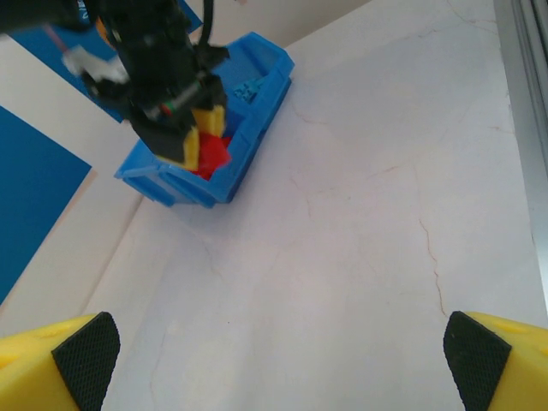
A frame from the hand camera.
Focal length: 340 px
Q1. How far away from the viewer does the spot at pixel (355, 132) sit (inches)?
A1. ~17.7 in

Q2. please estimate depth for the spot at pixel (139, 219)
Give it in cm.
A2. ~72.0 cm

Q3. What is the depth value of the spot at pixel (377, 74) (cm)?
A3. ~49.2 cm

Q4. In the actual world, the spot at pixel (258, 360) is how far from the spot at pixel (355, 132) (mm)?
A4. ~304 mm

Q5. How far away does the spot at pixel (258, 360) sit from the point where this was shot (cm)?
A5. ~34.5 cm

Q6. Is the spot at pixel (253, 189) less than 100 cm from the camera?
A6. yep

